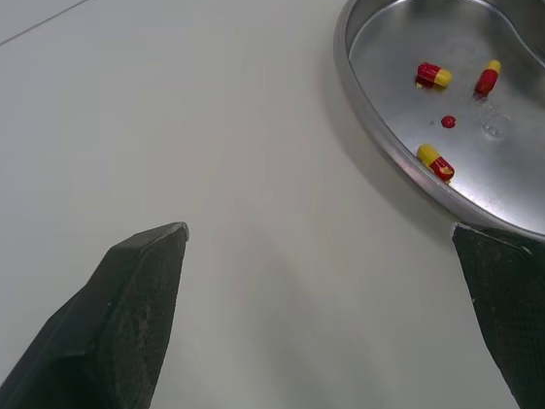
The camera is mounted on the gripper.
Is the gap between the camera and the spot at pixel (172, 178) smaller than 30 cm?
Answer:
yes
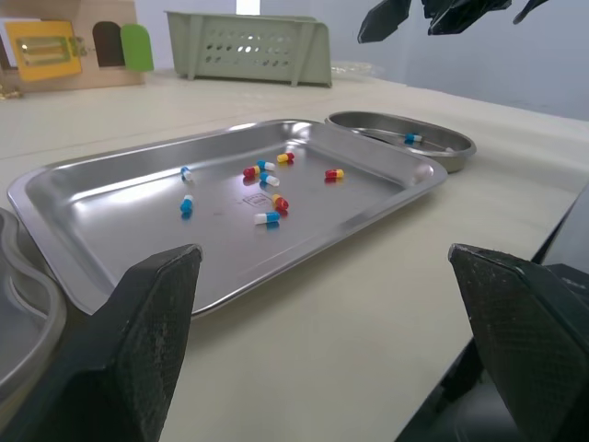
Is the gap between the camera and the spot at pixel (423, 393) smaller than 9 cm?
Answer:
no
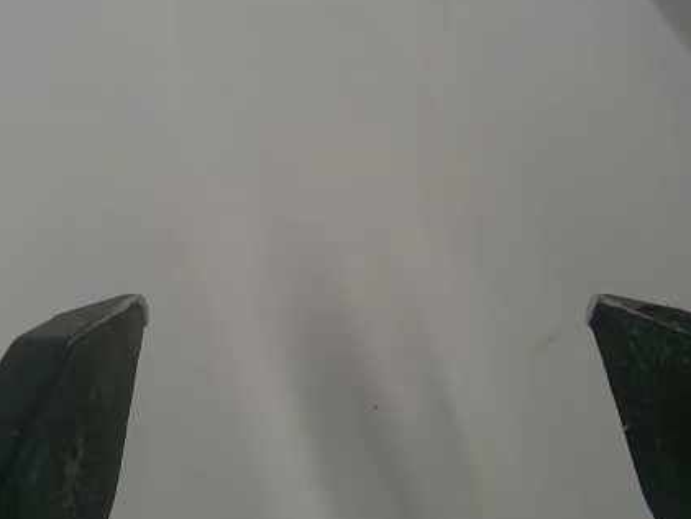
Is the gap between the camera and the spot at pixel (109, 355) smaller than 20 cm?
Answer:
yes
